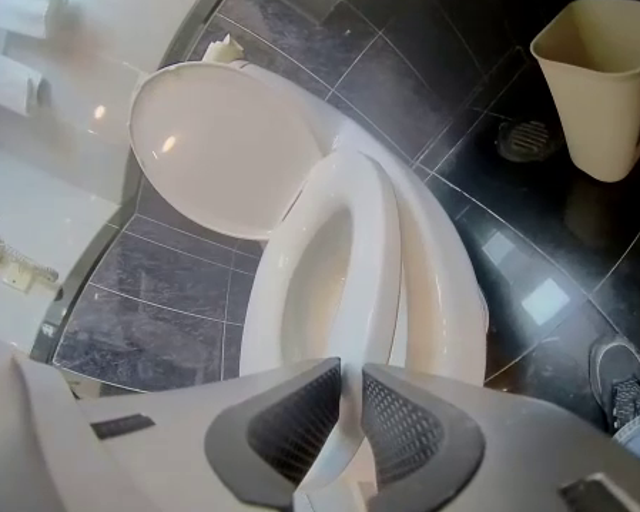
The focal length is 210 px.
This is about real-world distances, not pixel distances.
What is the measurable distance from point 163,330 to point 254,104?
581 millimetres

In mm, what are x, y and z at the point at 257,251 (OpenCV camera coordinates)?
(-274, -18, 941)

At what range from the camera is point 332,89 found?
21.78 inches

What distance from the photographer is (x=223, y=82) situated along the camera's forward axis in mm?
342

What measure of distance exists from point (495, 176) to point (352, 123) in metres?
0.43

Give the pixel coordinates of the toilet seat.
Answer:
[374,234]

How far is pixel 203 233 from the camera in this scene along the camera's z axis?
82.0 centimetres

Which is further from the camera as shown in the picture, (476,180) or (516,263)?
(476,180)

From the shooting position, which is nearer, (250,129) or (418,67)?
(250,129)

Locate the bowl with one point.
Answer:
[455,308]

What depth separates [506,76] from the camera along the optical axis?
459mm

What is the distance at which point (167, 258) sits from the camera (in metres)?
0.66

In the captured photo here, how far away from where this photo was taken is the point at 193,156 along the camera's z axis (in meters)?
0.43

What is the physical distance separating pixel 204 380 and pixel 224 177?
491 mm

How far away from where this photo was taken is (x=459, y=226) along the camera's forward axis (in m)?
0.53

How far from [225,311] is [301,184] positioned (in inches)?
18.62

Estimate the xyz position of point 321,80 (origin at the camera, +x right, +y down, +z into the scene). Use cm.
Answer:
(-1.1, -51.5, 53.2)

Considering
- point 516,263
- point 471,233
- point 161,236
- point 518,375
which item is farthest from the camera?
point 161,236

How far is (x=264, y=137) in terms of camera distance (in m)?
0.41
